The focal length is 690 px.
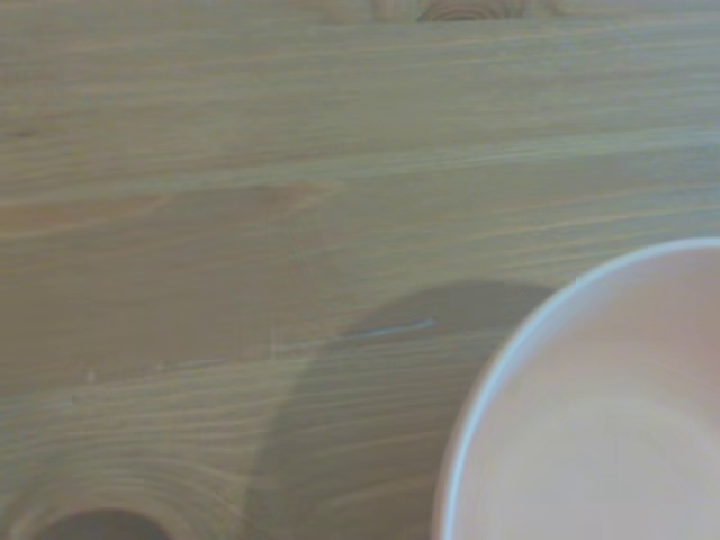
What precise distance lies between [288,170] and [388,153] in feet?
0.095

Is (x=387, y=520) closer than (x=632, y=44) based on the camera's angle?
Yes

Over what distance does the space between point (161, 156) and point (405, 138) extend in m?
0.068

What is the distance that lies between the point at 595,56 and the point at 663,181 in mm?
45

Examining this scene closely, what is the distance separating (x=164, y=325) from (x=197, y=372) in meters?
0.014

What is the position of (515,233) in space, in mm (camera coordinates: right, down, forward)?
(45, -11, 196)

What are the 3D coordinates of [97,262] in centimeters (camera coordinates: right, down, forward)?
(-6.5, -0.3, 17.4)

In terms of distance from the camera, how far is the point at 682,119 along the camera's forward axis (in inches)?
8.53

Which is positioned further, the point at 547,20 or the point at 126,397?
the point at 547,20

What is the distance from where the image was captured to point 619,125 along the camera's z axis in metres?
0.212

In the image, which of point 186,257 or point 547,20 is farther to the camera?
point 547,20

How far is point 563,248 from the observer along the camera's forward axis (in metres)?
0.197

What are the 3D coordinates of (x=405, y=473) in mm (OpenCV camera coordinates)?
(12, 50, 172)

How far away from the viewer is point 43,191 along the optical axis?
17.6 centimetres

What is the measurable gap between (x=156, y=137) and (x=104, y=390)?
6.8cm

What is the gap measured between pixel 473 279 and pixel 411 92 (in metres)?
0.059

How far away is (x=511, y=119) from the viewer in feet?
0.676

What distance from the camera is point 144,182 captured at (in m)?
0.181

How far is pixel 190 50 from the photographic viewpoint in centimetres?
19.5

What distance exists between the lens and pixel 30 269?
17.0 centimetres

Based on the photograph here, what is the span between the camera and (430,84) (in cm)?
20.5
